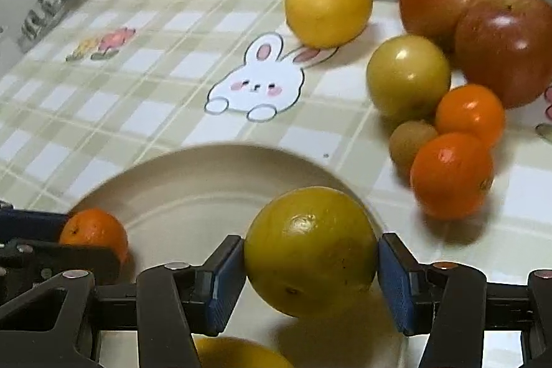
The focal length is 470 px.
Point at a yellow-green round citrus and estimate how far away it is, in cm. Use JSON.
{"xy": [312, 252], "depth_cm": 12.5}
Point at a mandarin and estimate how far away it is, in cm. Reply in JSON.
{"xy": [94, 236], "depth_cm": 20.4}
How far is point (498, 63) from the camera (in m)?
0.222
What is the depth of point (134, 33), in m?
0.436
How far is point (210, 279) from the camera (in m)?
0.104
